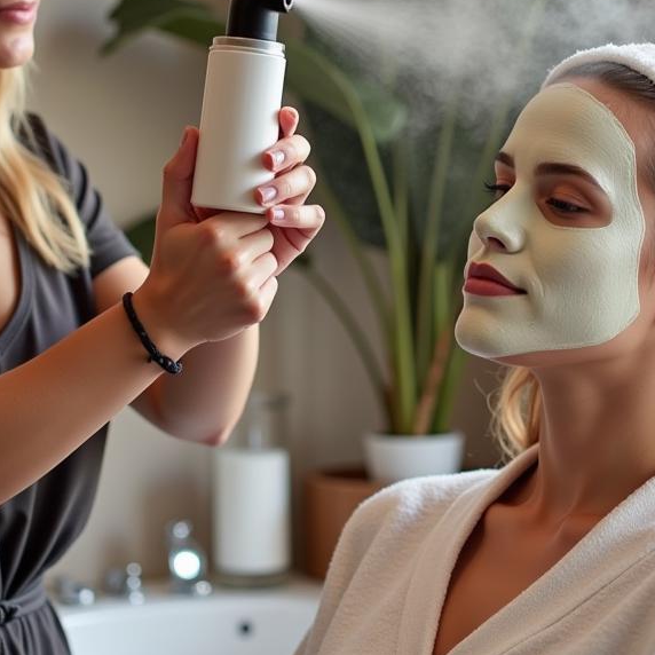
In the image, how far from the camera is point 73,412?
1.22m

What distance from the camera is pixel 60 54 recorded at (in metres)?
2.57

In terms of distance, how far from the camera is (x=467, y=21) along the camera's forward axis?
2.53 m

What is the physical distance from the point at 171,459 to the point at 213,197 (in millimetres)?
1628

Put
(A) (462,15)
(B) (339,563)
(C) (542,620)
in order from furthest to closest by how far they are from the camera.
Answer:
1. (A) (462,15)
2. (B) (339,563)
3. (C) (542,620)

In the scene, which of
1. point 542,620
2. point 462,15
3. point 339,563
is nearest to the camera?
point 542,620

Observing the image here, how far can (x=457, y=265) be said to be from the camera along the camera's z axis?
9.09ft

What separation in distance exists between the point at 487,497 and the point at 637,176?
0.35 meters

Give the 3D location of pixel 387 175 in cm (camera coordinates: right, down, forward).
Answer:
(11, -28, 267)

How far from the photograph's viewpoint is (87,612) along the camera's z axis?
2494 mm

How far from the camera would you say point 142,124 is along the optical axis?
2.65 metres

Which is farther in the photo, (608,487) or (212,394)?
(212,394)

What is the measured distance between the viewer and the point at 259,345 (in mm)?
2823

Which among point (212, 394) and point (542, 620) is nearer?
point (542, 620)

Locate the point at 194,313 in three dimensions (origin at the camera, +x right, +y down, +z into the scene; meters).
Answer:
(-0.11, -0.01, 1.17)

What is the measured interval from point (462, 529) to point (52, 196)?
2.01ft

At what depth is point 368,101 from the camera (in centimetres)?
238

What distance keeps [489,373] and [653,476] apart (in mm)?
1610

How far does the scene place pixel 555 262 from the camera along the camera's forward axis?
1.26 meters

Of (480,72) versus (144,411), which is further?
(480,72)

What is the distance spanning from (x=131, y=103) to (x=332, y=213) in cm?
42

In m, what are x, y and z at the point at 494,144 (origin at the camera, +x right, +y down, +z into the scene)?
(0.29, -0.32, 2.56)

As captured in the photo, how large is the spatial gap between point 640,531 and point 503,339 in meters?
0.20
